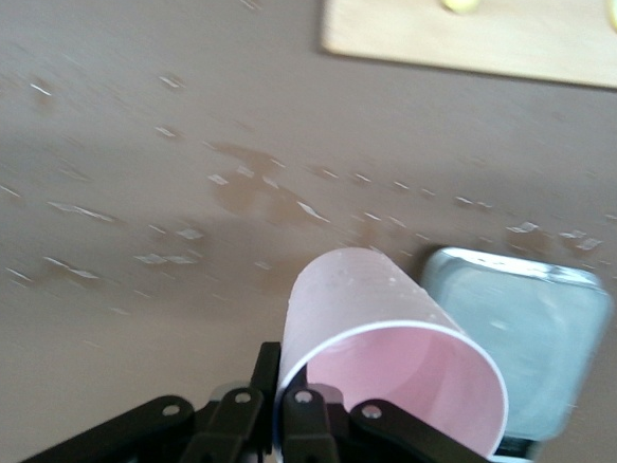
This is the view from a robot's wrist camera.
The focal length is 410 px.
the scale at pixel (528, 339) camera distance: 32.1 centimeters
distance between the point at (381, 93) and the cup at pixel (389, 339): 19.0 centimeters
deeper object, the point at (61, 68) vs the cup at pixel (389, 339): the point at (61, 68)
depth at the point at (175, 303): 33.9 centimeters
viewer distance to the point at (85, 270): 32.7 centimeters
the point at (48, 329) depth estimate: 33.8 centimeters
depth of the point at (165, 326): 34.4 centimeters
distance from camera to the point at (108, 347): 34.6 centimeters
